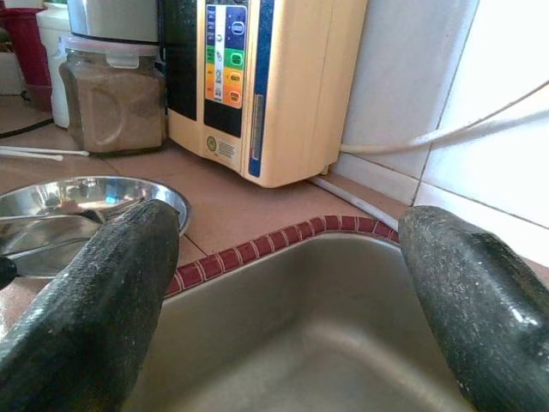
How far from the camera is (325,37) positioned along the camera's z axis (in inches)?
13.89

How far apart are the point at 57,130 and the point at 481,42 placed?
1.957ft

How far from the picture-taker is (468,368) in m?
0.067

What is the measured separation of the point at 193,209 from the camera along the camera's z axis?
1.181ft

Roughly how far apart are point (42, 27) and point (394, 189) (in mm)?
551

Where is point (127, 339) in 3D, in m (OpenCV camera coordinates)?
(-0.027, 0.026, 0.065)

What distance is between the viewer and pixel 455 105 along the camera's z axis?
0.368 m

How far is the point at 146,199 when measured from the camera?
327mm

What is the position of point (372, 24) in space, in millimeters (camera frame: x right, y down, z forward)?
(124, -215, 417)

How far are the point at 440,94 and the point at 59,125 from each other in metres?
0.567

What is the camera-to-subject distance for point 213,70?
0.390 m

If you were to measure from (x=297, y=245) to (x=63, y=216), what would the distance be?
0.708ft

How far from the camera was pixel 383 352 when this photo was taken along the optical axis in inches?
14.87

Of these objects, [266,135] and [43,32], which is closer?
[266,135]

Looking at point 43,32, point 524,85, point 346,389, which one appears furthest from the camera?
point 43,32

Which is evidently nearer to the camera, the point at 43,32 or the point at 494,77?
the point at 494,77

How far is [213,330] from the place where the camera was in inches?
12.04

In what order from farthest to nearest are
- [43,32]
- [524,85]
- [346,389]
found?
1. [43,32]
2. [346,389]
3. [524,85]

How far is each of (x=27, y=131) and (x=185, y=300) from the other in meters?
0.442

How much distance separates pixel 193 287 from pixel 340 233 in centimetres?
17.5

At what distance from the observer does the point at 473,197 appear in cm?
37.2

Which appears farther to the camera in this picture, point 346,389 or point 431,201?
point 431,201

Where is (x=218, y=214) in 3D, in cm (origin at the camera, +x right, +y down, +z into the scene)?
(-5.6, 1.4, 35.7)
